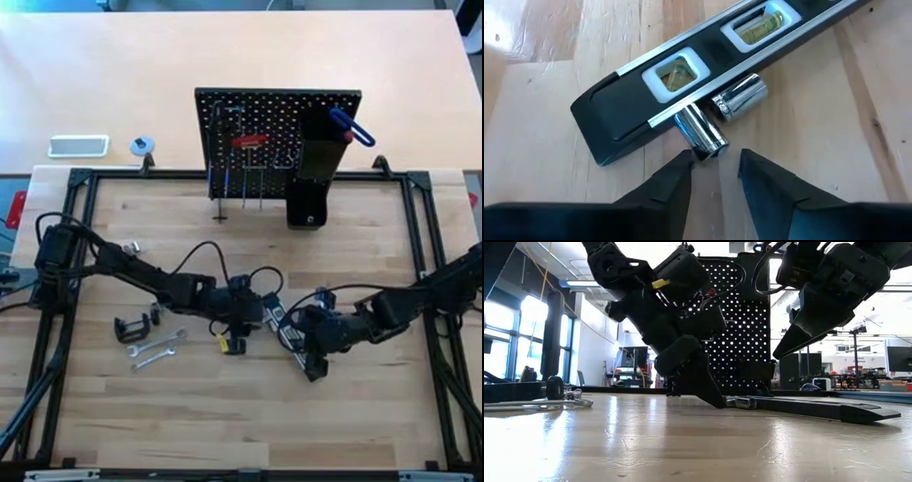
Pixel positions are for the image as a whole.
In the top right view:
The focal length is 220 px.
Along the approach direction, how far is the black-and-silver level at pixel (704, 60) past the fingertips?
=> Looks like 0.9in.
